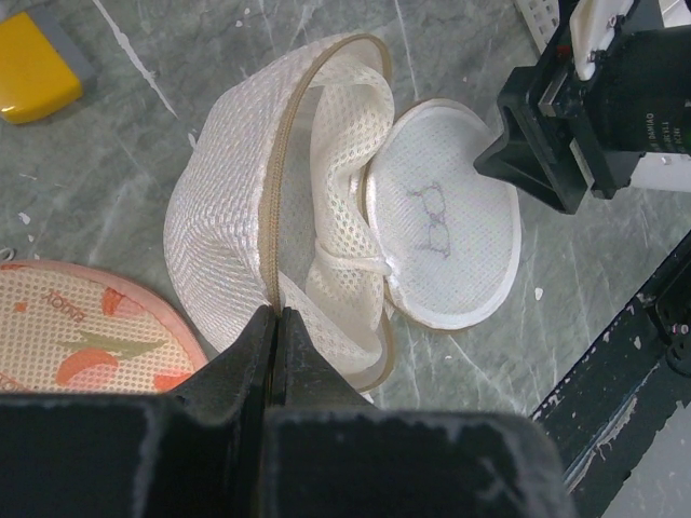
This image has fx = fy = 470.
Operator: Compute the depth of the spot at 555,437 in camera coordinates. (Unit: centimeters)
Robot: 40 cm or so.
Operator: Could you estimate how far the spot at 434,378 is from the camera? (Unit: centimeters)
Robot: Approximately 35 cm.
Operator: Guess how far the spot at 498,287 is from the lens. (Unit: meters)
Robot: Estimated at 0.36 m.
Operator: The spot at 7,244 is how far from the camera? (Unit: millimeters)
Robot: I'd estimate 225 mm.
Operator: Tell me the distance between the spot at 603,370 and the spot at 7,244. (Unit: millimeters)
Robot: Roughly 459 mm in a straight line.
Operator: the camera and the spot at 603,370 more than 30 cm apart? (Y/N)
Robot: Y.
